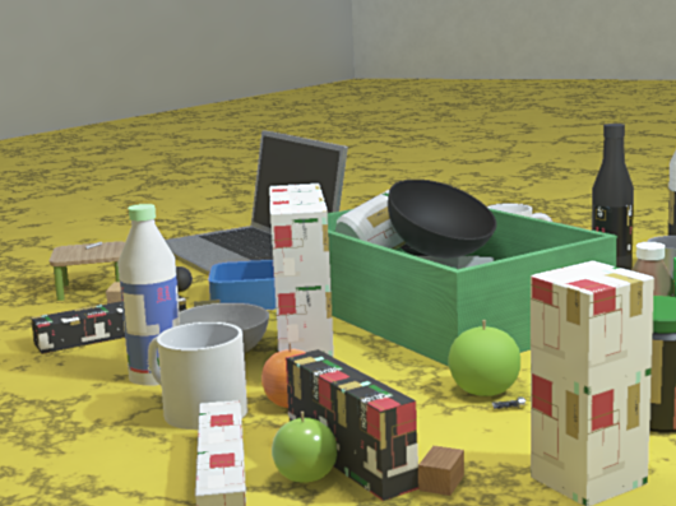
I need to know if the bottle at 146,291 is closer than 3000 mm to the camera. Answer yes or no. yes
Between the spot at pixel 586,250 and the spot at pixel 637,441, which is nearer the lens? Comparing the spot at pixel 637,441 and the spot at pixel 586,250, the smaller distance from the camera belongs to the spot at pixel 637,441.
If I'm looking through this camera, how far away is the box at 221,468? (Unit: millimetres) From the look of it, the box at 221,468 is 894 mm from the camera.
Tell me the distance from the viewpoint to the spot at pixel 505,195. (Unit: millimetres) In this image, the depth of the spot at pixel 505,195 is roughly 2187 mm.
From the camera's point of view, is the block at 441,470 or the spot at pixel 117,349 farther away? Of the two, the spot at pixel 117,349 and the block at 441,470, the farther is the spot at pixel 117,349.
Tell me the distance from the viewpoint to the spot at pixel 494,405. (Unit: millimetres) The depth of the spot at pixel 494,405 is 1074 mm.
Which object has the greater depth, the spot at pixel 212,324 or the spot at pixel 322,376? Of the two, the spot at pixel 212,324 and the spot at pixel 322,376, the farther is the spot at pixel 212,324.
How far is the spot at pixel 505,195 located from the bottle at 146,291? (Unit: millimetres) The spot at pixel 505,195 and the bottle at 146,291 are 1188 mm apart.
